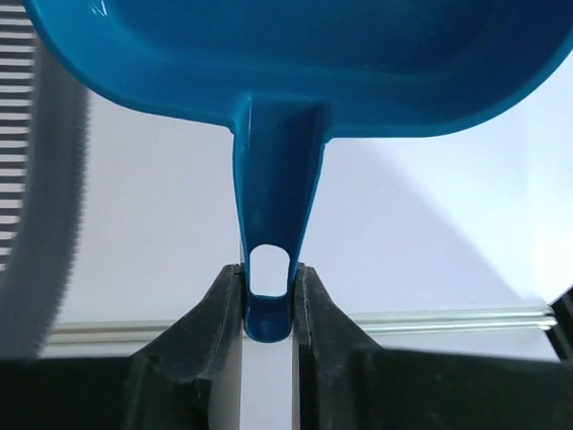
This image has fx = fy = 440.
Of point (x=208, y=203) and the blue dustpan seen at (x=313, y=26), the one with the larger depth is point (x=208, y=203).
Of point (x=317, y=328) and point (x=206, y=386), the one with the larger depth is point (x=317, y=328).
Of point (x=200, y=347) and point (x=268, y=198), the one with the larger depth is point (x=268, y=198).
